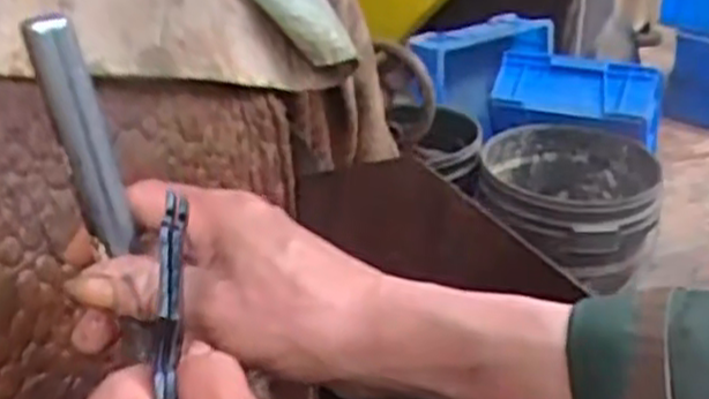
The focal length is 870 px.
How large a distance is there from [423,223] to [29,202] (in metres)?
0.238

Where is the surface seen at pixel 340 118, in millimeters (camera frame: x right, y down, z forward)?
(-12, -65, 700)

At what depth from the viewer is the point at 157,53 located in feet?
1.548

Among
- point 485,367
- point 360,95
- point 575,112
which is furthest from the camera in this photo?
point 575,112

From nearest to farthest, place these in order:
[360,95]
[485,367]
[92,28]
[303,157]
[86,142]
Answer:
[485,367]
[86,142]
[92,28]
[303,157]
[360,95]

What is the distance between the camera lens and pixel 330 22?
1.858 ft

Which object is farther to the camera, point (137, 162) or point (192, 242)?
point (137, 162)

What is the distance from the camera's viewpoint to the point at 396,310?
31.6 centimetres

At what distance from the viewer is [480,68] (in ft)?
6.979

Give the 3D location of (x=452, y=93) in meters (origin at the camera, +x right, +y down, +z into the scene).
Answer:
(0.246, -0.267, 2.194)

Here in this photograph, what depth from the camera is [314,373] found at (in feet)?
1.061

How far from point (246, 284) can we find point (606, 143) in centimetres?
169.1

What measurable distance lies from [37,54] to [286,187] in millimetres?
270

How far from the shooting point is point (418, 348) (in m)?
0.312

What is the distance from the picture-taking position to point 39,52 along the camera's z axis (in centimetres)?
33.4

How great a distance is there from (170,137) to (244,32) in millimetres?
90

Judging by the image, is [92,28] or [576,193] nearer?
[92,28]

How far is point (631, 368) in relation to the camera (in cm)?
28.0

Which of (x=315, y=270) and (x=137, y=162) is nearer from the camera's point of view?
(x=315, y=270)

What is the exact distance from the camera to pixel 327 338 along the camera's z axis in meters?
0.320

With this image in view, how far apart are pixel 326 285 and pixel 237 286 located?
34 millimetres

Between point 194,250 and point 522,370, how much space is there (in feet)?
0.459

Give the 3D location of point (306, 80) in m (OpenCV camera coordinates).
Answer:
(-0.033, -0.081, 0.594)
